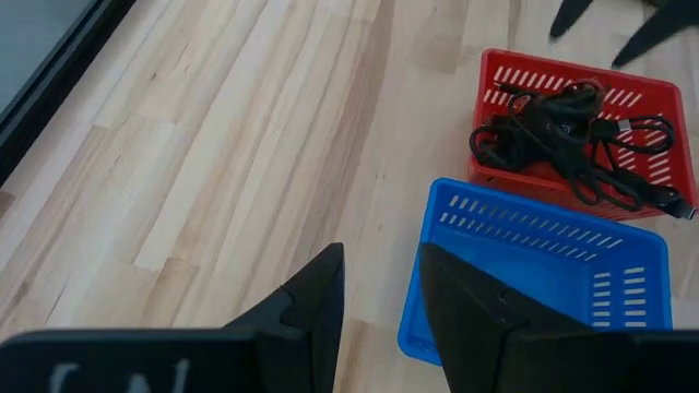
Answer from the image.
- If I poke the blue basket seen at (585, 262) on its right side, will it slide toward the centre of the photo?
- Yes.
- To move the blue basket seen at (585, 262) farther from the middle of the picture, which way would it have to go, right or left?
- Right.
